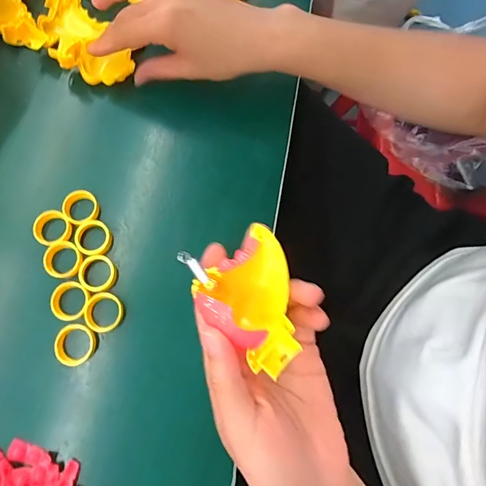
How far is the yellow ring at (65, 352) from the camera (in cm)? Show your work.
Endpoints: (53, 344), (97, 344)
Physical size ~ 3.1 cm
Size in pixels = 97 - 53 = 44 px
Focal length ~ 380 px
Distance from the camera = focal length * physical size / size in pixels = 380 * 3.1 / 44 = 26.8 cm
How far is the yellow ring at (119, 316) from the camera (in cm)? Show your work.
Endpoints: (104, 291), (104, 334)
Physical size ~ 3.1 cm
Size in pixels = 334 - 291 = 43 px
Distance from the camera = focal length * physical size / size in pixels = 380 * 3.1 / 43 = 27.4 cm
